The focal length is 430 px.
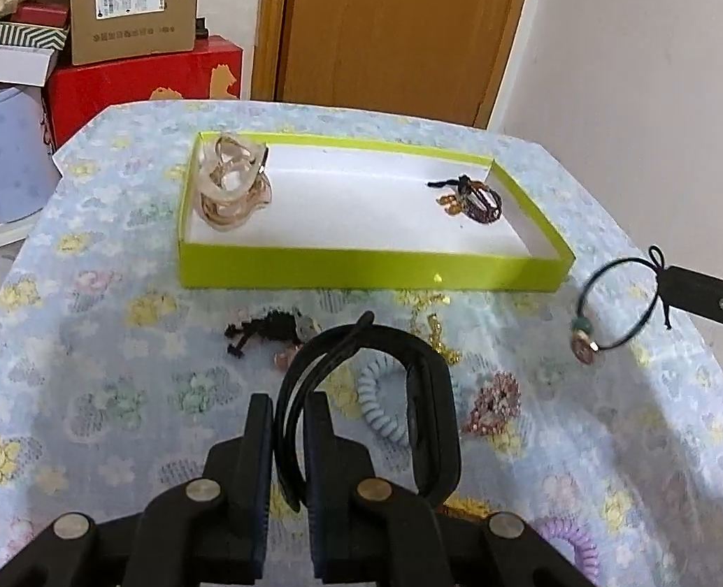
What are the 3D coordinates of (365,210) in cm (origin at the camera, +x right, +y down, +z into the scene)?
(0.4, -6.4, 33.3)

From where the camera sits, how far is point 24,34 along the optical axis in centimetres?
43.7

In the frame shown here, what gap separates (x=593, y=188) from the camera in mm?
1260

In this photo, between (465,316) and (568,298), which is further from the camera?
(568,298)

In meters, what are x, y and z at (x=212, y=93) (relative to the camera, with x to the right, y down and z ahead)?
(-0.293, -0.416, 0.781)

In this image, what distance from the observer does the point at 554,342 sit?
276mm

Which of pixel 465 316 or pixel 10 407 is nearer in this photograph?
pixel 10 407

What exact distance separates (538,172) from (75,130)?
0.79 metres

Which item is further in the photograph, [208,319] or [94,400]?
[208,319]

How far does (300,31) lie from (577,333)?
946mm

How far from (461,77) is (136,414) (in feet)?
4.65

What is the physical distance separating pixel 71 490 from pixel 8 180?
69.9 cm

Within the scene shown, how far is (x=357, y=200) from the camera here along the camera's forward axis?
1.121ft

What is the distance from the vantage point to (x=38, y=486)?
0.13m

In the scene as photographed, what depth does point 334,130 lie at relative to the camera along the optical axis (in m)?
0.44

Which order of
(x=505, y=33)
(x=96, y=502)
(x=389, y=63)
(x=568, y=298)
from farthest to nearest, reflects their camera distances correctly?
(x=505, y=33)
(x=389, y=63)
(x=568, y=298)
(x=96, y=502)

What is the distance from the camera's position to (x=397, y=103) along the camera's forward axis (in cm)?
121.6

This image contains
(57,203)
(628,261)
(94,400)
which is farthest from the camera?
(628,261)

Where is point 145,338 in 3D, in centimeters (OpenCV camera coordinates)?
(-11.1, 2.4, 20.3)

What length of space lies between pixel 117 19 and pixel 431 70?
92.6cm

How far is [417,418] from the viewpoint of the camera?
0.12 metres

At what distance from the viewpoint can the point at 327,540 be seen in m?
0.07

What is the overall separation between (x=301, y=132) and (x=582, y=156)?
1208 millimetres
